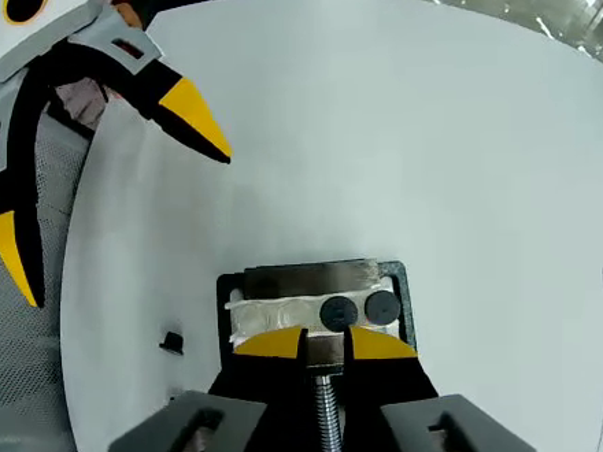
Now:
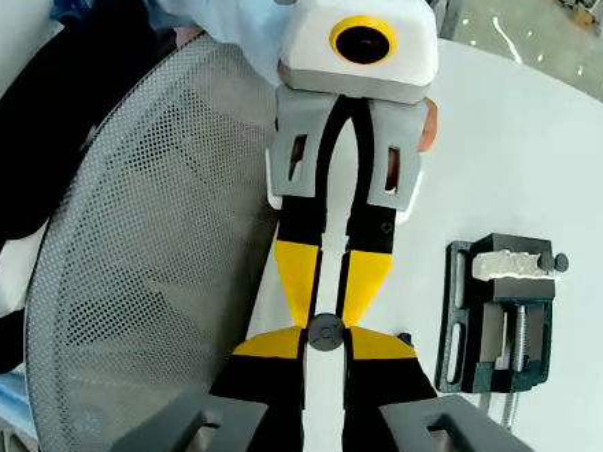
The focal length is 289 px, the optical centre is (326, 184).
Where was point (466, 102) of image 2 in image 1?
[278, 59]
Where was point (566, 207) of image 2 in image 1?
[446, 174]
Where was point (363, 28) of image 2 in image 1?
moved
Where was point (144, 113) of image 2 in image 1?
out of view
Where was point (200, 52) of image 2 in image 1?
out of view
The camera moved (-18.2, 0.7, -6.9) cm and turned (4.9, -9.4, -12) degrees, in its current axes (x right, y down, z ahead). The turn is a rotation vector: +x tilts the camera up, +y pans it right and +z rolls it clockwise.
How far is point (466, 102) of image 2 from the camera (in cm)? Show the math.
Same point in image 1: (278, 59)
Lens distortion: too large to triangulate
Depth ~ 37.6 cm
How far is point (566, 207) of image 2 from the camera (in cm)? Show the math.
Same point in image 1: (446, 174)
Lens distortion: too large to triangulate
Depth ~ 29.1 cm
